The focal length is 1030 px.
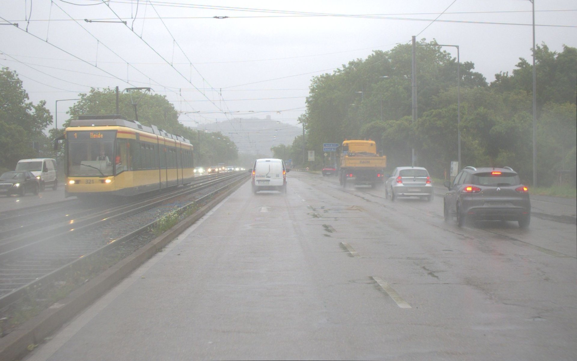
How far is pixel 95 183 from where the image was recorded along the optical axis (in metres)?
40.0

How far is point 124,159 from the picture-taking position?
41.5m

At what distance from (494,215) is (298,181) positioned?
1065 inches

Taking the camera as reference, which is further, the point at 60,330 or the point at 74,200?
the point at 74,200

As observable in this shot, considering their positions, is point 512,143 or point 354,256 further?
point 512,143

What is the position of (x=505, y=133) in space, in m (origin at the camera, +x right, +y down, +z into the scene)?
(11.27, -2.20, 52.97)

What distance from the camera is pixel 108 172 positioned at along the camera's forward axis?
4026cm

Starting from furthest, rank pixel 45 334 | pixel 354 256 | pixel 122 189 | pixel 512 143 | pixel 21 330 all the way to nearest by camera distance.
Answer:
pixel 512 143, pixel 122 189, pixel 354 256, pixel 21 330, pixel 45 334

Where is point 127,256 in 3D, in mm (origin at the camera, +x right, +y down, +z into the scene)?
(-2513, 1256, 16279)

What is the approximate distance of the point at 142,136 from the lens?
42135 mm

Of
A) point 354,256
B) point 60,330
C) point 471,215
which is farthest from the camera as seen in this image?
point 471,215

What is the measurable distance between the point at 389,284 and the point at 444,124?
177 ft

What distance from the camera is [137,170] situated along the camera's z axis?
41.2 metres

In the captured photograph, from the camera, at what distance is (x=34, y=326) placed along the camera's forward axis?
31.9 ft

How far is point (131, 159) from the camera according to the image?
41566 mm

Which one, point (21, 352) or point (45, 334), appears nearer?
point (21, 352)

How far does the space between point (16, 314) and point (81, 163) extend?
30043 millimetres

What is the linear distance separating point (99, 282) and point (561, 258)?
26.2ft

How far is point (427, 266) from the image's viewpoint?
15168mm

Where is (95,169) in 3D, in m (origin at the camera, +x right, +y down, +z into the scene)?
(-7.49, -0.27, 40.36)

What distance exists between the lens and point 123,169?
40.4 meters

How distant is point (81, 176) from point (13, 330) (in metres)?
30.8

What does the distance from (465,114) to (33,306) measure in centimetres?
5690
